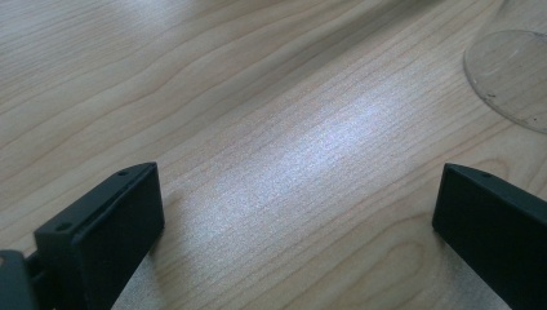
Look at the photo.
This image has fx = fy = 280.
Q: From this vantage point, how far off is the spot at (231, 114)? [m] Leave out the unit.
A: 0.122
Q: Length of the straight line joining the spot at (94, 85) and the spot at (196, 88)? [m] Leave out the unit.
A: 0.049
Q: If I'm looking through this camera, how far away is the spot at (196, 88)? [m] Leave out the unit.
A: 0.129
Q: Say which is more distant from the camera: the spot at (48, 158) or the spot at (225, 16).
A: spot at (225, 16)
Q: How far off is the spot at (169, 295) from whoever took this picture? [m] Leave out the unit.
A: 0.091
Q: How far from the camera would you say the spot at (94, 85) is? [m] Leave out the unit.
A: 0.130
Q: Report the depth value at the spot at (62, 40). [m] Leave out the unit.
A: 0.144
